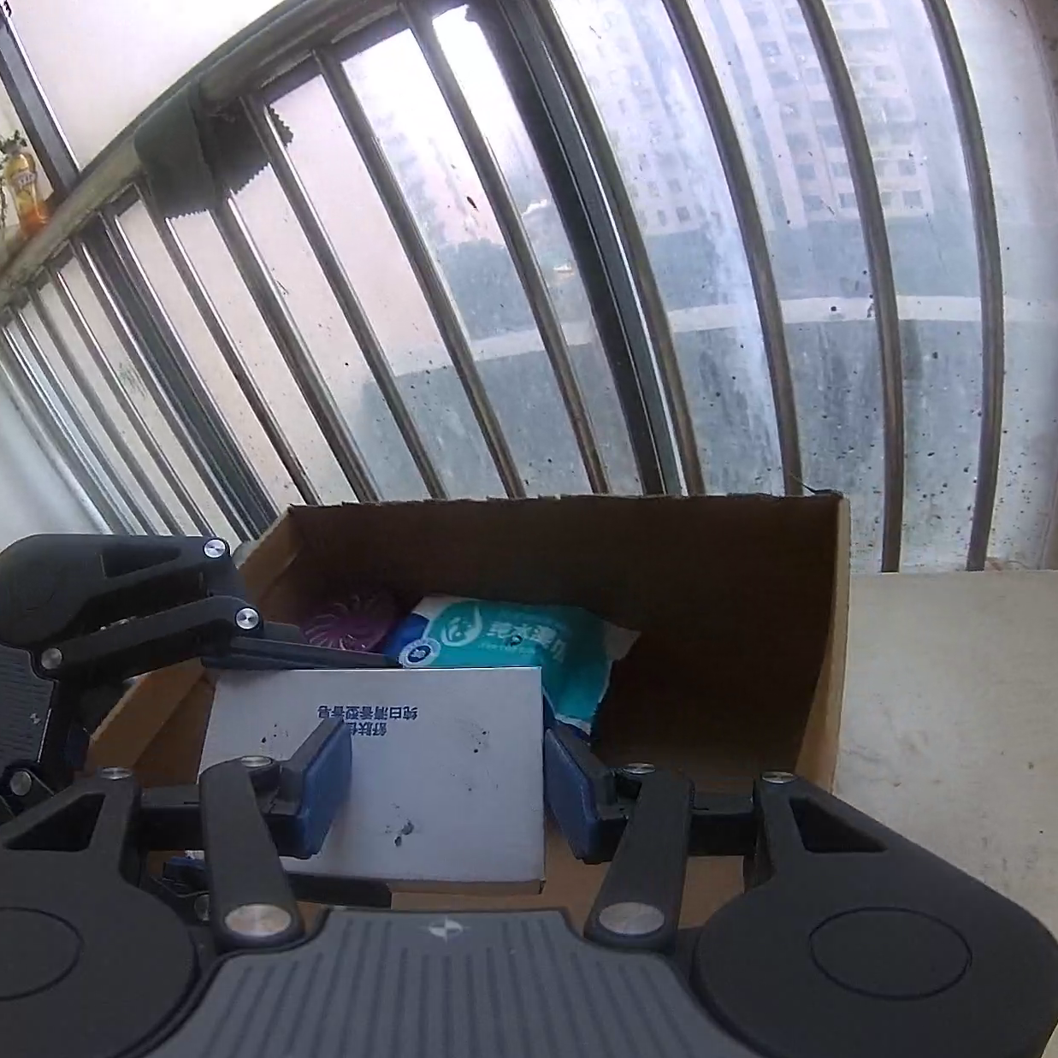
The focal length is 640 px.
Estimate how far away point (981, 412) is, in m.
0.528
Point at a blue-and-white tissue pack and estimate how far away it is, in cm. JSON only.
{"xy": [511, 642], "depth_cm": 28.1}
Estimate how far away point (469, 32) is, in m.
0.515
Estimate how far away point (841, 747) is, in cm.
23.7
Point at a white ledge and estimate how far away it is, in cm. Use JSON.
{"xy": [965, 728], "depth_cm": 21.0}
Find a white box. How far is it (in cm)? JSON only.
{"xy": [434, 770], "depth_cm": 12.4}
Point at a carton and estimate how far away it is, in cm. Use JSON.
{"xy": [707, 617], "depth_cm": 25.9}
